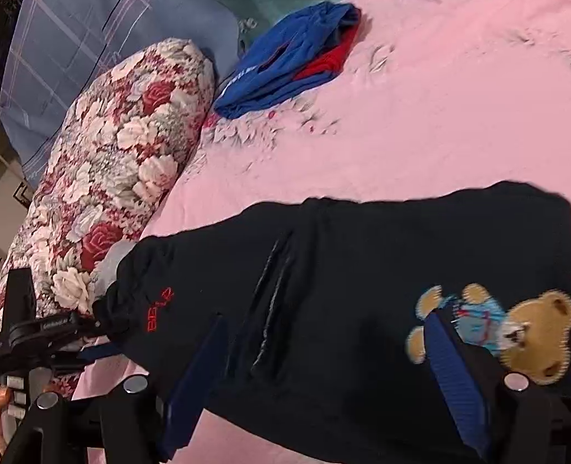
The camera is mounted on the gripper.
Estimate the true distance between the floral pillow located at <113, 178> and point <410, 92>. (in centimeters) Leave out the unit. 44.7
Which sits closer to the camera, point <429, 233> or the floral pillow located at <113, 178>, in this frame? point <429, 233>
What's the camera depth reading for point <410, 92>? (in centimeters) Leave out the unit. 29.7
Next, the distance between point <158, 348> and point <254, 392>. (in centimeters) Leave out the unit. 14.5
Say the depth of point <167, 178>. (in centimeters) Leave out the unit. 54.1
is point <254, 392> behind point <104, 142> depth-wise no
